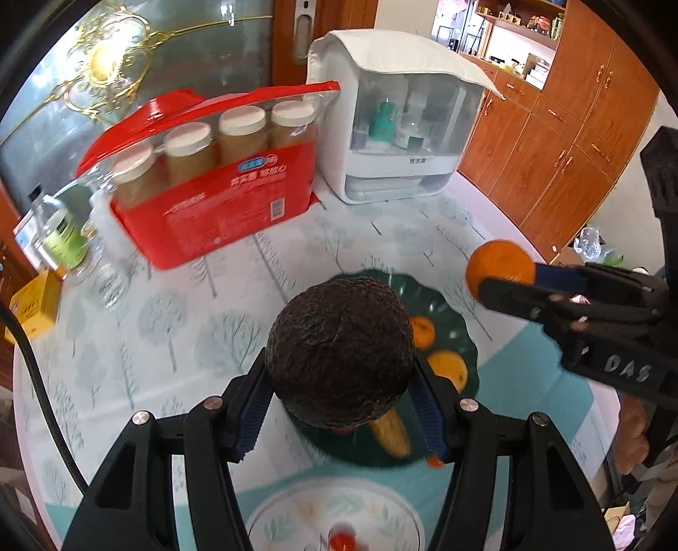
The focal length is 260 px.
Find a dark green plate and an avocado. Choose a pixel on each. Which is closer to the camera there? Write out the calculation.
Dark green plate: pixel (359, 448), depth ≈ 23.0 cm
Avocado: pixel (340, 347), depth ≈ 7.9 cm
Compare the depths: 7.9 < 23.0
Answer: avocado
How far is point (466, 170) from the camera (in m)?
1.780
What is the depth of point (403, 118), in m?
0.331
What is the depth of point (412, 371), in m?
0.099
